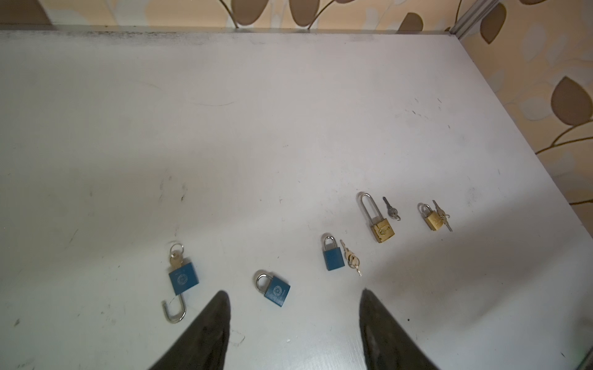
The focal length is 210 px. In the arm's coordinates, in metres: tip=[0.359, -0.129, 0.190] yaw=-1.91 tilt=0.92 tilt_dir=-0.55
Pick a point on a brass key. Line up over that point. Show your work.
Brass key: at (174, 259)
Where the gripper would land: (254, 292)
Error right in the picture ≈ -0.095 m
Error up in the picture ≈ 0.034 m
Picture right, in the arm's axes = (cos(yaw), sin(yaw)) = (cos(-1.91), sin(-1.91)) = (-0.333, -0.943)
Picture up, in the arm's axes = (-sin(yaw), cos(yaw)) = (0.943, -0.333)
Move = error right * picture right + error up * picture up = -0.095 * (-0.333, -0.943) + 0.034 * (0.943, -0.333) = (0.064, 0.078) m
New position = tip + move = (0.359, -0.129) + (0.064, 0.078) = (0.423, -0.051) m
Distance to move = sqrt(0.064^2 + 0.078^2) = 0.101 m
Lined up before moving (within 0.02 m)? 0.101 >= 0.02, so no
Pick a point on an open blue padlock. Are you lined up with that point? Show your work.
Open blue padlock: at (183, 277)
Where the gripper would land: (254, 292)
Error right in the picture ≈ -0.081 m
Error up in the picture ≈ 0.015 m
Picture right, in the arm's axes = (cos(yaw), sin(yaw)) = (cos(-1.91), sin(-1.91)) = (-0.333, -0.943)
Picture up, in the arm's axes = (-sin(yaw), cos(yaw)) = (0.943, -0.333)
Move = error right * picture right + error up * picture up = -0.081 * (-0.333, -0.943) + 0.015 * (0.943, -0.333) = (0.041, 0.071) m
New position = tip + move = (0.359, -0.129) + (0.041, 0.071) = (0.400, -0.058) m
Distance to move = sqrt(0.041^2 + 0.071^2) = 0.082 m
Lined up (within 0.02 m)? 0.082 >= 0.02, so no
